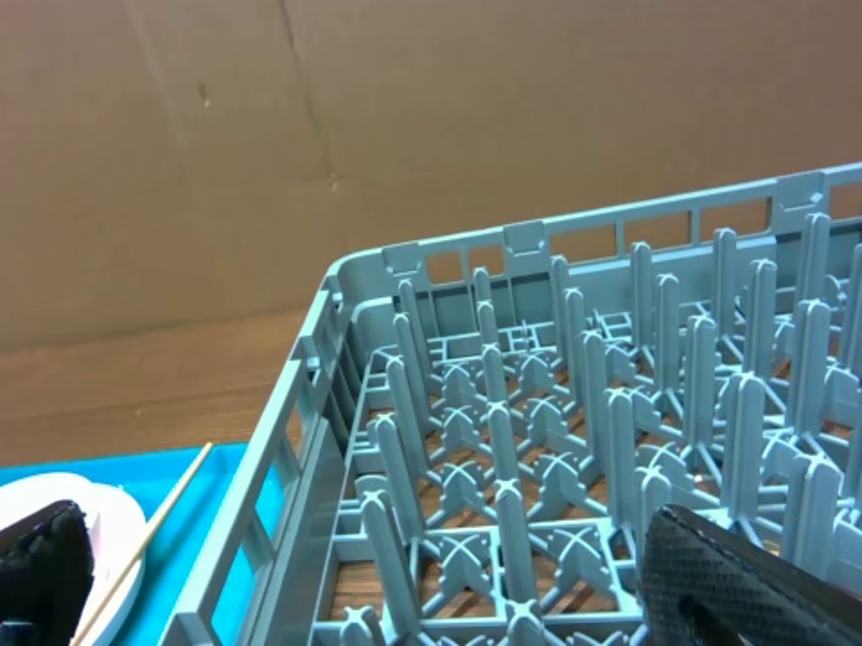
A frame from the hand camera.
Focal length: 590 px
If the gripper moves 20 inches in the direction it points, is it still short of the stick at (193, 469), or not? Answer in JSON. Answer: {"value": false}
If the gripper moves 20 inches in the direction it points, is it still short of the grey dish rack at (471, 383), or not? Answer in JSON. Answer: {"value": false}
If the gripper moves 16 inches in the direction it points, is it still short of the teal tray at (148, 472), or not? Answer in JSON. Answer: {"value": false}
